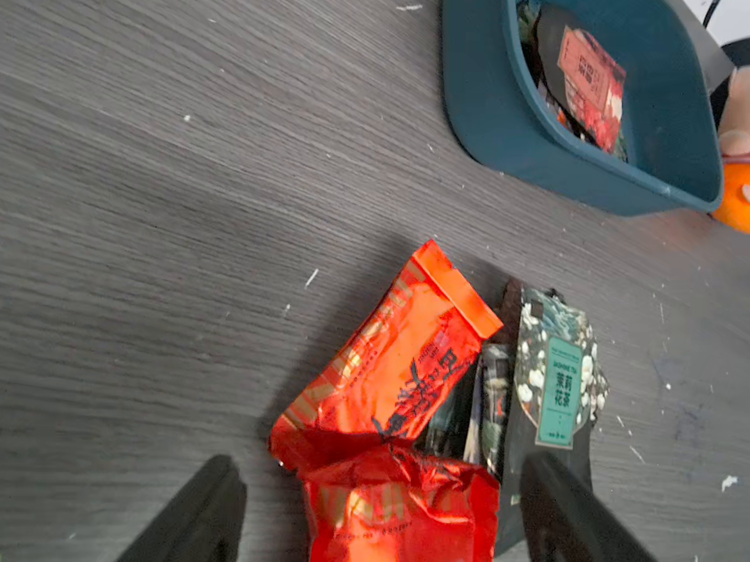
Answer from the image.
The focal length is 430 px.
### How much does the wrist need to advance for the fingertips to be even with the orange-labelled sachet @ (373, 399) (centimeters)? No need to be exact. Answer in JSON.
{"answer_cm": 7}

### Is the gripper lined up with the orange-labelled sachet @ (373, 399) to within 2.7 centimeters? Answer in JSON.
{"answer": false}

